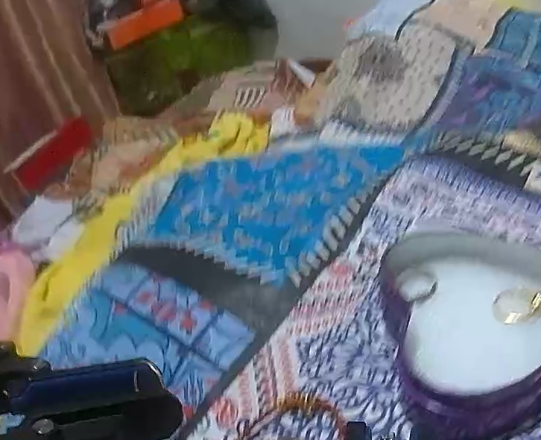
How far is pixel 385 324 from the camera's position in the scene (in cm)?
21.8

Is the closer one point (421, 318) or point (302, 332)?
point (421, 318)

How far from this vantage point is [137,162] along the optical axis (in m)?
0.997

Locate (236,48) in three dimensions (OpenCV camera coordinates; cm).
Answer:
(-17.0, -71.8, 184.6)

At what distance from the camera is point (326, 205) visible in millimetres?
336

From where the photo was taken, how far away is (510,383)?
139 mm

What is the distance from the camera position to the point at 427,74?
64.2 cm

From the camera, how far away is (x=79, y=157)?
42.91 inches

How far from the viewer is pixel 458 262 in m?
0.216

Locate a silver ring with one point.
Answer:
(419, 285)

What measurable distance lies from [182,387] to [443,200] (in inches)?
7.87

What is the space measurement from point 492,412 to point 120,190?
853mm

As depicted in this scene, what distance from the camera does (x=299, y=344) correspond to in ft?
0.781

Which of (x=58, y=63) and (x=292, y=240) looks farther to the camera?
(x=58, y=63)

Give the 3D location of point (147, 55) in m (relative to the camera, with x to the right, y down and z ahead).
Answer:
(-0.490, -0.636, 1.649)

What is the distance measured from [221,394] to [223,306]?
55 millimetres

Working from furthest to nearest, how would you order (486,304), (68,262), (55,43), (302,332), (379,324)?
(55,43) → (68,262) → (302,332) → (379,324) → (486,304)

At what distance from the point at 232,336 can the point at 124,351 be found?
0.072 metres
